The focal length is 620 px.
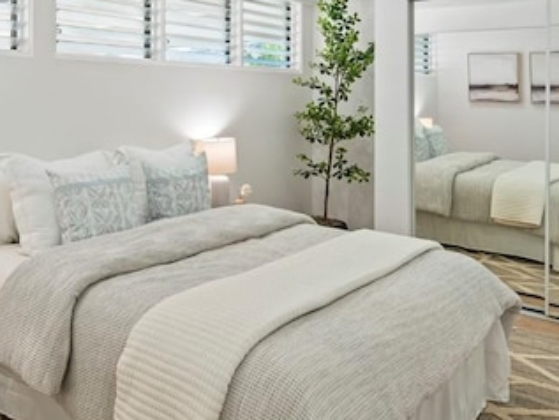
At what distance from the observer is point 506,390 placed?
9.82 ft

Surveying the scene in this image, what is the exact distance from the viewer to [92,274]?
2.32 metres

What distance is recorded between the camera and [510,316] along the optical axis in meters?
3.00

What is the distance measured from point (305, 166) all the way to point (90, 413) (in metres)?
3.88

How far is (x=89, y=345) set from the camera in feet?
7.05

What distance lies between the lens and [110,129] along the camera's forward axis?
3864 millimetres

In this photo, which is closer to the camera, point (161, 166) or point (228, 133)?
point (161, 166)

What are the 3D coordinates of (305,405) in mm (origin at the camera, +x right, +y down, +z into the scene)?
(65, 520, 1698)

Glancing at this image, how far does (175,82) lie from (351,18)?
1.73m

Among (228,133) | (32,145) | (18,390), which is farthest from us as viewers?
(228,133)

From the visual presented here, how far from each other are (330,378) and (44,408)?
1330 millimetres

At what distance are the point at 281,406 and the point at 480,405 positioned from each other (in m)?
1.47

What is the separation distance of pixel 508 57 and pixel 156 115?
7.74ft

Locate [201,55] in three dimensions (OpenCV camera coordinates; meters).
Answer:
(-0.60, -1.19, 4.65)

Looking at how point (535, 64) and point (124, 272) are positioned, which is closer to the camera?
point (124, 272)

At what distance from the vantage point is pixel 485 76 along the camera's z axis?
4219 millimetres

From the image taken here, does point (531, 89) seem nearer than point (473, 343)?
No

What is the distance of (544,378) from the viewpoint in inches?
129

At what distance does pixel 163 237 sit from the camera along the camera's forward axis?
9.28 feet

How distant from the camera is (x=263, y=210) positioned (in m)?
3.47

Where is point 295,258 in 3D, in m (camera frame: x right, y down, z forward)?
(0.06, 0.20, 2.66)

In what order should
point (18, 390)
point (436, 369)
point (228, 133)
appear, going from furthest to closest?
point (228, 133), point (18, 390), point (436, 369)

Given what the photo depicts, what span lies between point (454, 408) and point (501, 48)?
255cm
